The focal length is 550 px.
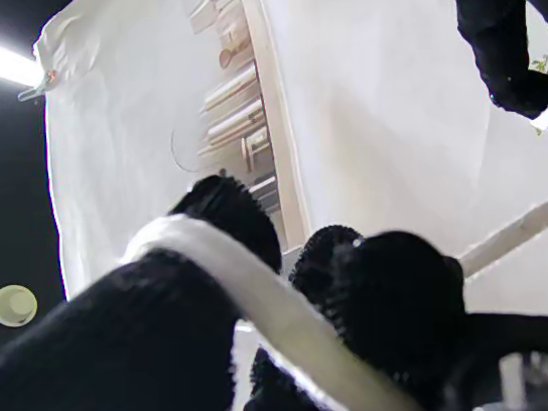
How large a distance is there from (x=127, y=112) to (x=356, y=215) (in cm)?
48.4

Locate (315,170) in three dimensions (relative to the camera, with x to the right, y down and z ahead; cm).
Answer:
(5.7, -4.4, 71.5)

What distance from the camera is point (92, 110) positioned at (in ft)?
3.424

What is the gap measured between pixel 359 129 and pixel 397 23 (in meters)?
0.139

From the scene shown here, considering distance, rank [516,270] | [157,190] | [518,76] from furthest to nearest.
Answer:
[157,190]
[516,270]
[518,76]

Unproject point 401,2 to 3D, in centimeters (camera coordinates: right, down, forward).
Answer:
(15.9, -25.2, 67.0)

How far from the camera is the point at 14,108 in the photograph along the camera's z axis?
2.749m

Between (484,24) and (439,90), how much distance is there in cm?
40.8

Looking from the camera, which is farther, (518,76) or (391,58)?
(391,58)

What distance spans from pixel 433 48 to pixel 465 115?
0.317 ft

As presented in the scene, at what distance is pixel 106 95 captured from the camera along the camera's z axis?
1024 mm

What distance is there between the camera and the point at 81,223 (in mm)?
1017

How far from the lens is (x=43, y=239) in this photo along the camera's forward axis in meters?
2.597

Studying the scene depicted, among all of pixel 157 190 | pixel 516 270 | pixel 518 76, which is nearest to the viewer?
pixel 518 76

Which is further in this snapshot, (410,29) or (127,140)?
(127,140)

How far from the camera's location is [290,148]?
745 millimetres

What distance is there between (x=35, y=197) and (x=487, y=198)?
243.5 cm

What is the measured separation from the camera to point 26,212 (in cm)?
261.2

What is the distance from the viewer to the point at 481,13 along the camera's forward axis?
0.224 metres

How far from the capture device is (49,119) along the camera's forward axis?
3.705 feet

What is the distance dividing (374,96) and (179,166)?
0.337 m

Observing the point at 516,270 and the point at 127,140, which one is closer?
the point at 516,270

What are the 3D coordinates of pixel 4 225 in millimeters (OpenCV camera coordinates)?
(-1056, 82, 2520)
